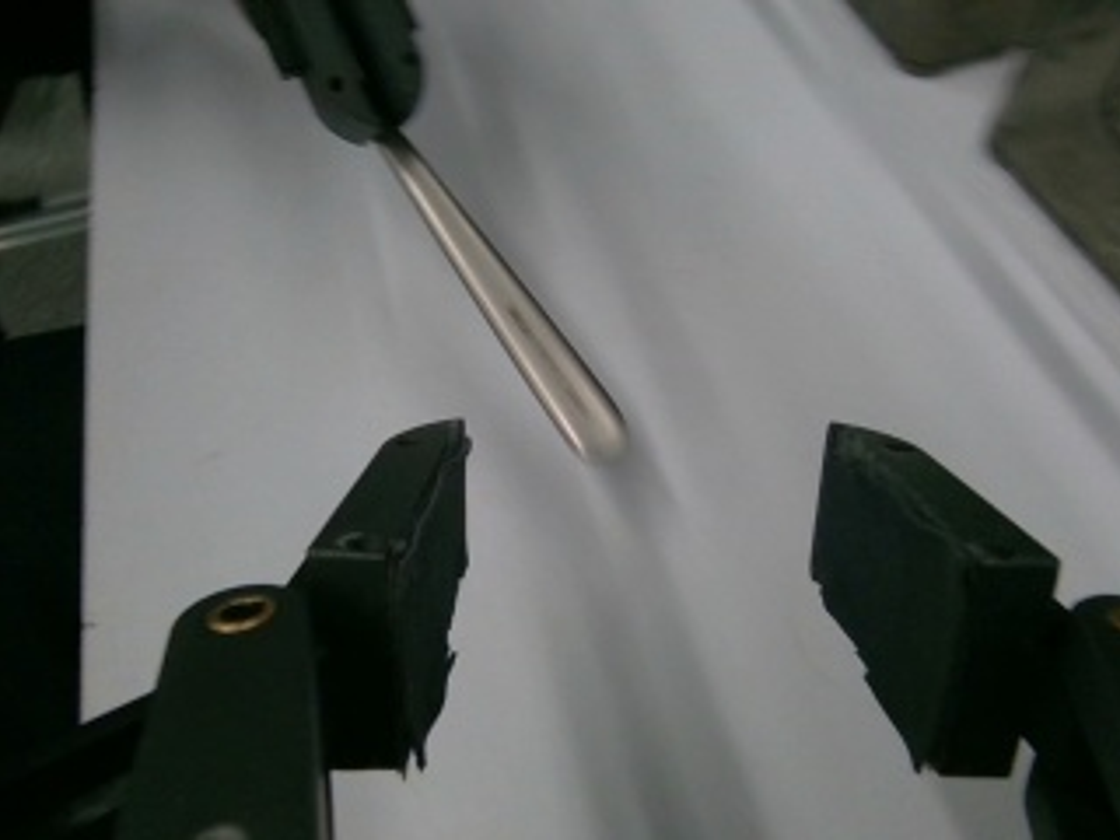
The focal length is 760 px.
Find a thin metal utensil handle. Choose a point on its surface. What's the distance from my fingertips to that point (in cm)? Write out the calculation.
Where the fingertips would meet: pixel (626, 464), depth ≈ 11.2 cm
Thin metal utensil handle: pixel (579, 407), depth ≈ 17.1 cm
Forward = object depth - fingertip depth = 17.1 - 11.2 = 5.9 cm
Right of the fingertips ≈ -0.6 cm
Down from the fingertips ≈ -0.9 cm
Distance = sqrt(forward^2 + right^2 + down^2) = sqrt(5.9^2 + (-0.6)^2 + (-0.9)^2) = 6.0 cm
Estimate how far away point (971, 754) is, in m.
0.074
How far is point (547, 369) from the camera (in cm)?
17.5
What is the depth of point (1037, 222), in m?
0.210
